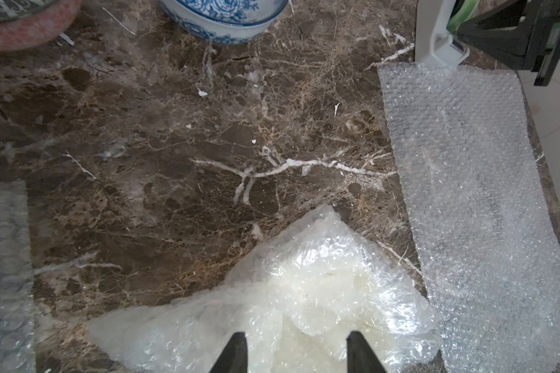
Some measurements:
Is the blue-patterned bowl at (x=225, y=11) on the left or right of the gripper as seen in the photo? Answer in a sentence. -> To center on the blue-patterned bowl at (x=225, y=11), the arm must translate left.
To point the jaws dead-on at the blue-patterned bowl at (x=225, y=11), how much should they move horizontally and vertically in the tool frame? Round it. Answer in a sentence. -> The sideways and vertical offset from the gripper's axis to the blue-patterned bowl at (x=225, y=11) is 6 centimeters left and 13 centimeters up.
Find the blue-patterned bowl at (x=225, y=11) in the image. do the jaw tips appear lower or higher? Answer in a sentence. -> The jaw tips are lower in the image.
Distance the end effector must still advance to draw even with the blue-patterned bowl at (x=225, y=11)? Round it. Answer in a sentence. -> The approach depth from the fingertips to the blue-patterned bowl at (x=225, y=11) is about 21 centimeters.
